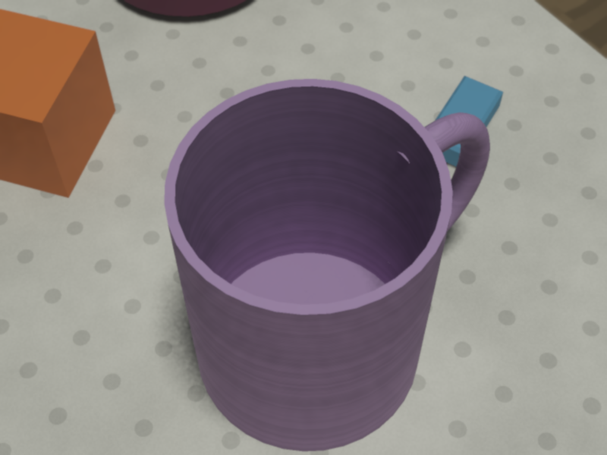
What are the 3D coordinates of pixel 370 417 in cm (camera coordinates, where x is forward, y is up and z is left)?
(32.7, -6.3, -2.2)

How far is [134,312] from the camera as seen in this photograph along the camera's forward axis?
0.368m

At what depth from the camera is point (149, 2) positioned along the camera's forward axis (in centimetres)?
44.0

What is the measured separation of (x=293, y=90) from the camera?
0.298 metres

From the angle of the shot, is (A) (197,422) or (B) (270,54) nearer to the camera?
(A) (197,422)

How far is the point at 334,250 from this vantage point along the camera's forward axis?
373 millimetres

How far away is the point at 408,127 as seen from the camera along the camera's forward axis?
0.290 metres

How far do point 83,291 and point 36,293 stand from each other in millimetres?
18

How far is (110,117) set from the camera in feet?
1.368

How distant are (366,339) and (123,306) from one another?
0.420ft

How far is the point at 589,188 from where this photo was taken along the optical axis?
39.8 cm

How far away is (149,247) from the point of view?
1.257 feet

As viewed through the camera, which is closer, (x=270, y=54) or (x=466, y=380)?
(x=466, y=380)

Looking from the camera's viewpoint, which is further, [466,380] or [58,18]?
[58,18]

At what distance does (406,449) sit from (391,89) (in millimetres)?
163

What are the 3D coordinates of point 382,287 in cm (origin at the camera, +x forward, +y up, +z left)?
(25.8, -1.6, -2.1)

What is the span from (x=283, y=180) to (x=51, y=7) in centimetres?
18.4
